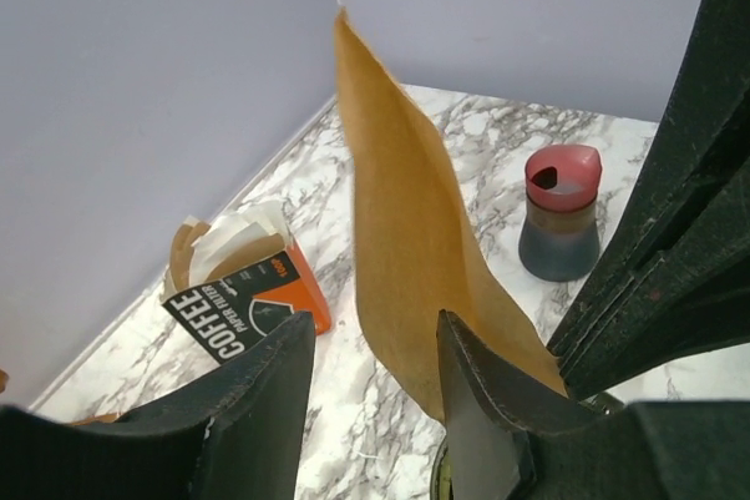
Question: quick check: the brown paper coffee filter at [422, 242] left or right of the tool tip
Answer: right

